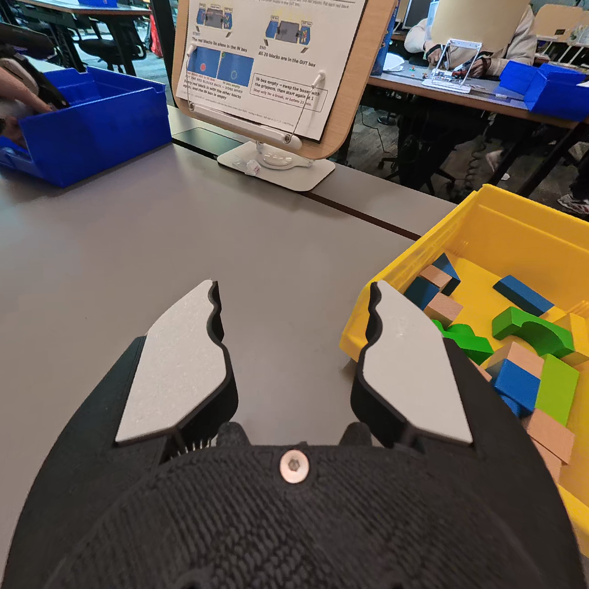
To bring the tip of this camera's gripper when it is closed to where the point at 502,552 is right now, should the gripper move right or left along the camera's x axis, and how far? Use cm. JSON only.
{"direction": "right", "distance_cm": 3.3}

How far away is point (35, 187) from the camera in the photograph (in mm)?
412

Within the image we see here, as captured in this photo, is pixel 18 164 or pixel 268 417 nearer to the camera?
pixel 268 417

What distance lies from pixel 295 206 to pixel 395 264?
282 millimetres

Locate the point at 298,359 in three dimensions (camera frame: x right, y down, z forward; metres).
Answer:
(0.004, 0.068, 0.258)

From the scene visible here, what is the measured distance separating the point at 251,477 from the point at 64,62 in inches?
185.02

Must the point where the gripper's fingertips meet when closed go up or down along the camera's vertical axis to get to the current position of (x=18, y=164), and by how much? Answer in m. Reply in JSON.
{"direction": "up", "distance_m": 0.198}

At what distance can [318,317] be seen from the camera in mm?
295

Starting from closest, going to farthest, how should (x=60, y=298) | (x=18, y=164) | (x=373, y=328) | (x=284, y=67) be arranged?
1. (x=373, y=328)
2. (x=60, y=298)
3. (x=284, y=67)
4. (x=18, y=164)

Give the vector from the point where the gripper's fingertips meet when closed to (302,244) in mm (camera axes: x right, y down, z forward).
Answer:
(11, -69, 233)

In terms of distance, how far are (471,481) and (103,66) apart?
5088mm

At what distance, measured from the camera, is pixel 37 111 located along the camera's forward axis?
0.368 metres

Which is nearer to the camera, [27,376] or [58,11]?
[27,376]

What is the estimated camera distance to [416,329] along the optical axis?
0.298 feet

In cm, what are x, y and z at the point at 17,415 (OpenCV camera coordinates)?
(-23.0, 10.1, 20.5)

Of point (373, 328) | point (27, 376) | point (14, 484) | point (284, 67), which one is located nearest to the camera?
point (373, 328)

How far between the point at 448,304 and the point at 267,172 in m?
0.416

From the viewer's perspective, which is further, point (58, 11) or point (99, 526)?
point (58, 11)

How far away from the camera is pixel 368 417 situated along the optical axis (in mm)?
72

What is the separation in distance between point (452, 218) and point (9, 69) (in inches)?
24.48

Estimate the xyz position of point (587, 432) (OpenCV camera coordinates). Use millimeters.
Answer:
(243, 115, 205)

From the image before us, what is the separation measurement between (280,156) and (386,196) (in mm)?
245

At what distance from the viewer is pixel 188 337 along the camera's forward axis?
0.087m

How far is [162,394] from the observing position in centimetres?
6.8

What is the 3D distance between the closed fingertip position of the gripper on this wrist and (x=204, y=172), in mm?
461

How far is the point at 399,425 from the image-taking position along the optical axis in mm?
63

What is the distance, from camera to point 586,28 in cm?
237.2
